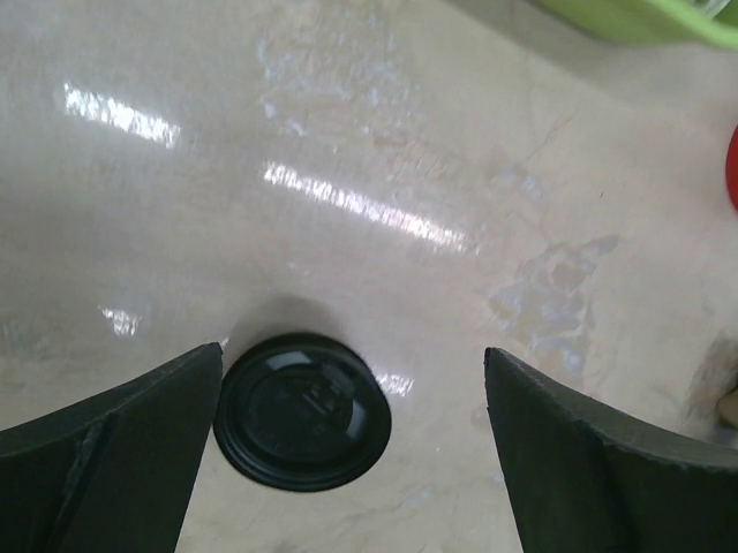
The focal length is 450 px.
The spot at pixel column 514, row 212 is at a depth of 0.30 metres.
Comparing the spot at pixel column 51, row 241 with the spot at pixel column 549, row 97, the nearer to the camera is the spot at pixel column 51, row 241.
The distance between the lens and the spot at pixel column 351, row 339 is 0.28 metres.
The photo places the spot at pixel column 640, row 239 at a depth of 0.34 metres.
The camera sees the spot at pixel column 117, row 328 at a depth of 0.23 metres.
